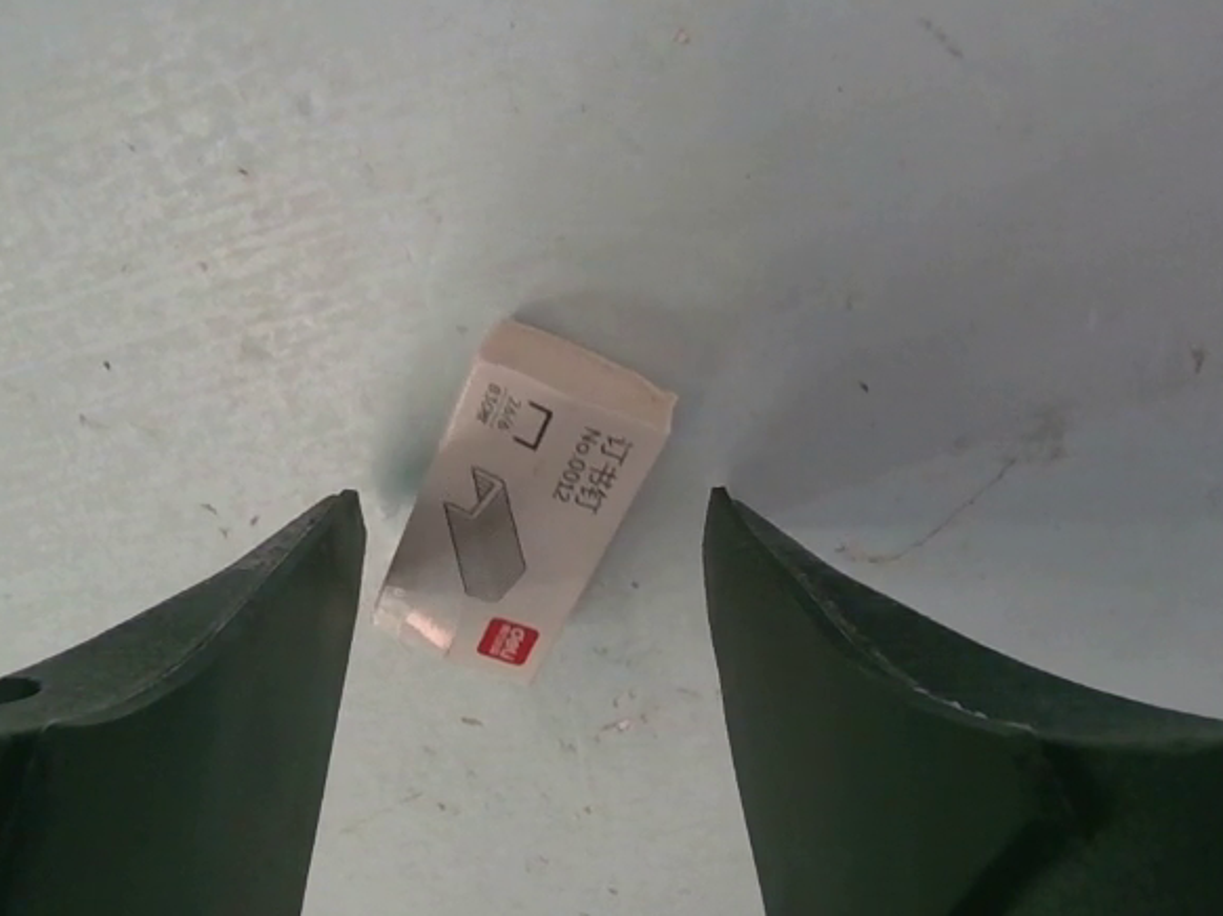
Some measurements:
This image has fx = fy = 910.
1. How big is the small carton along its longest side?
Probably 5.5 centimetres.
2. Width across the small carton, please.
That'd be about 2.9 centimetres.
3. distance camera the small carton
It's about 13.1 centimetres away.
